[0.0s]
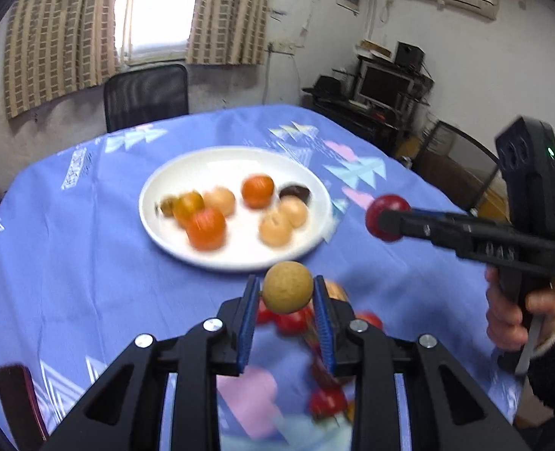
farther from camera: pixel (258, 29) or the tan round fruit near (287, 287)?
pixel (258, 29)
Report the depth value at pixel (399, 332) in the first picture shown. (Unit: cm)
20.8
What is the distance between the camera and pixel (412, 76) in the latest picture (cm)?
113.5
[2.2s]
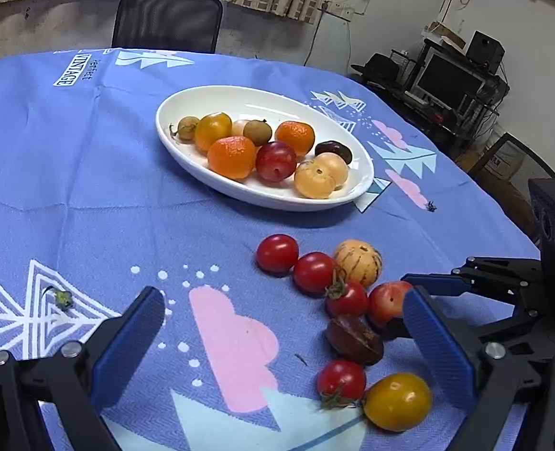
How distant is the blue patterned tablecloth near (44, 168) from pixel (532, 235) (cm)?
137.1
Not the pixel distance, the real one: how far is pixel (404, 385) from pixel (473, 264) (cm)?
13.4
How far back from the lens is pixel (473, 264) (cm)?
21.5
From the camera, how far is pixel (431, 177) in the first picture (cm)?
113.6
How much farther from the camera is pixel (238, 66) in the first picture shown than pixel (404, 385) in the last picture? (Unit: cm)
104.4
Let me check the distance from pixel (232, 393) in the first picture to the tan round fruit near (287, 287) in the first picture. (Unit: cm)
12.6
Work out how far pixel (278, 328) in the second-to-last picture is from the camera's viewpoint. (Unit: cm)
20.5
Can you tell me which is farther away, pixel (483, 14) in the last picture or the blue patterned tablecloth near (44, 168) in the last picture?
pixel (483, 14) in the last picture
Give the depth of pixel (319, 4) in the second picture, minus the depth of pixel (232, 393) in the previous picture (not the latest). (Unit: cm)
107.4
